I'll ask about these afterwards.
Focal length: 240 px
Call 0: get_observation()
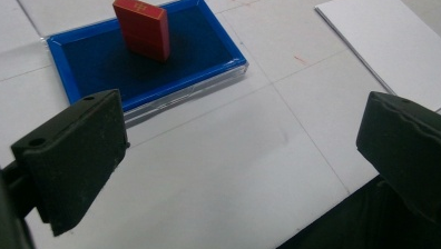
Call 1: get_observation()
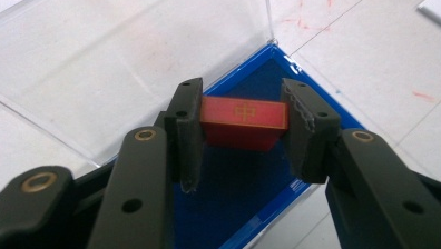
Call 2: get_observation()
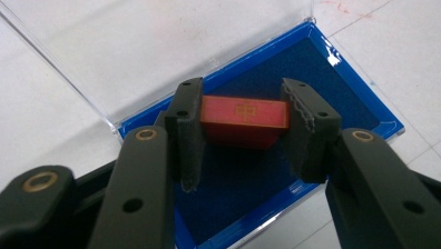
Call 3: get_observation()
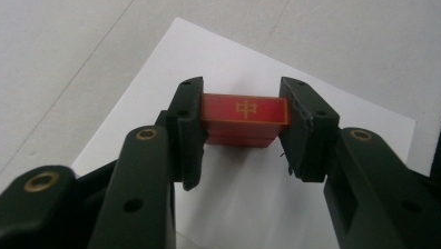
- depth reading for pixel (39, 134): 13.5 cm
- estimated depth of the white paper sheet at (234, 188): 12.1 cm
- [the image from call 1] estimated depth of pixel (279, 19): 18.7 cm
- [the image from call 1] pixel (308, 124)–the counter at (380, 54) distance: 13.9 cm
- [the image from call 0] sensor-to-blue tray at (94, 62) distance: 18.3 cm
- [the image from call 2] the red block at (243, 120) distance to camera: 8.9 cm
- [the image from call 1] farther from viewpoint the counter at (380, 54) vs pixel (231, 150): the counter at (380, 54)
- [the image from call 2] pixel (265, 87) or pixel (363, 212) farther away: pixel (265, 87)
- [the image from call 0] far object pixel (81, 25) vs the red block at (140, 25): pixel (81, 25)
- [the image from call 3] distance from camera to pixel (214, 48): 14.4 cm
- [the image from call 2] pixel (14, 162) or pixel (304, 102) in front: pixel (304, 102)
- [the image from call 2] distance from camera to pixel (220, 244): 11.5 cm
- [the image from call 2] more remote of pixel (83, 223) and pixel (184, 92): pixel (184, 92)
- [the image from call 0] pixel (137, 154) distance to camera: 17.3 cm
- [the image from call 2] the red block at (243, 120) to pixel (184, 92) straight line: 2.6 cm
